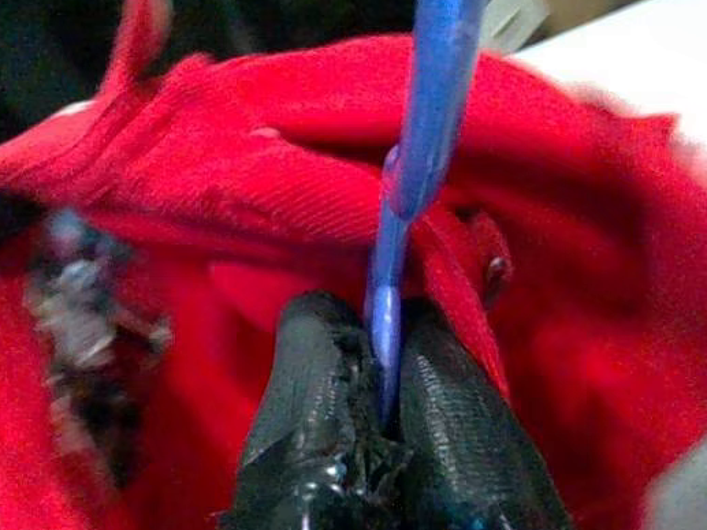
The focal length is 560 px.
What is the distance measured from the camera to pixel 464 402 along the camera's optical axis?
0.065 metres

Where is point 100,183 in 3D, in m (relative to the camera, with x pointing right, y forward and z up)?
(-0.050, 0.106, 0.016)

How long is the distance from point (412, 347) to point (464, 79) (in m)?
0.034

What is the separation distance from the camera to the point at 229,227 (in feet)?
0.324

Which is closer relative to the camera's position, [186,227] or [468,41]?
[468,41]

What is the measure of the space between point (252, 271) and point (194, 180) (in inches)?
0.84

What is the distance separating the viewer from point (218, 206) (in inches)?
3.77

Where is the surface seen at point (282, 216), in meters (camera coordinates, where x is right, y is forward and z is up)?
(-0.012, 0.090, 0.008)

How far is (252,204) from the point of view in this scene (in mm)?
92

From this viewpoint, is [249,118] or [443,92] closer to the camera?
[443,92]

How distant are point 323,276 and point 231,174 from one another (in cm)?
2.5

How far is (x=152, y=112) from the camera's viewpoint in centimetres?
10.5

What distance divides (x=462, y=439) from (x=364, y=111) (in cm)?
5.9

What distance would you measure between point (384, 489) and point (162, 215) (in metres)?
0.068

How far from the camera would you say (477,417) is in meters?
0.064

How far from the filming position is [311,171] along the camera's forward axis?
90 millimetres

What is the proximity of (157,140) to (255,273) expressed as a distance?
0.106 ft

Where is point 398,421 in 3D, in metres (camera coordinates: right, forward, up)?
(0.005, 0.069, -0.020)

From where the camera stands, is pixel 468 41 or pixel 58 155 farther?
pixel 58 155

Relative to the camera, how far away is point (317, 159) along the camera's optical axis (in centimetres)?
9.2

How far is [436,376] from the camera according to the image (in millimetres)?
69
